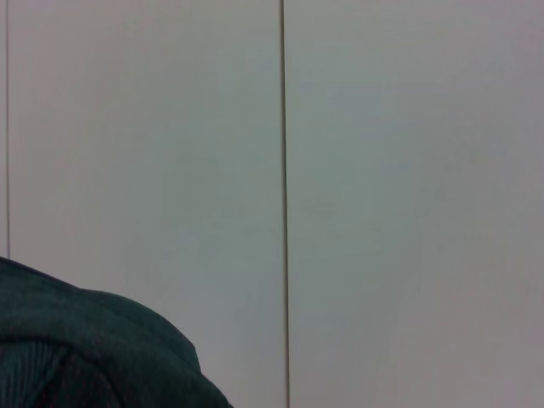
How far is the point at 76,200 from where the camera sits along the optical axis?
1.968 ft

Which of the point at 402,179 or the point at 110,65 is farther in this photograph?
the point at 110,65

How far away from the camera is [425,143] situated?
43.5 cm

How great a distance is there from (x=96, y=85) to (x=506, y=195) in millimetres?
444

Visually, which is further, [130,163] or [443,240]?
[130,163]

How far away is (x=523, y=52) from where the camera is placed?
404 mm

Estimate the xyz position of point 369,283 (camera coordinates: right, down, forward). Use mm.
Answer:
(81, 68, 454)

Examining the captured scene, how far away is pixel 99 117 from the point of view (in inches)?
23.08

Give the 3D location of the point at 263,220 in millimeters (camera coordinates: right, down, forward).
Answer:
(-14, 14, 499)

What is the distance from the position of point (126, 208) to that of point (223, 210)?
0.404 ft

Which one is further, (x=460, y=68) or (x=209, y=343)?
(x=209, y=343)

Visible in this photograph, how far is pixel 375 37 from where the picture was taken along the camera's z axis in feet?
1.486

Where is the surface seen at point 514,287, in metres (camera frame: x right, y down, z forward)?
(0.185, 0.064, 0.407)

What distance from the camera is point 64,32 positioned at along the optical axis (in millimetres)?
609

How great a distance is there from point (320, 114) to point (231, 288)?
0.629ft

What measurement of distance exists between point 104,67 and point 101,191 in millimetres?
139

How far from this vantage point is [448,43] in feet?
1.401

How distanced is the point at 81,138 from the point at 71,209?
83mm

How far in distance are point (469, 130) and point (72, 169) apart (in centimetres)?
43.5

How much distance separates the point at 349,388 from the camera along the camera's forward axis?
463mm

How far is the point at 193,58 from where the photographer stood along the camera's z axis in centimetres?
53.2
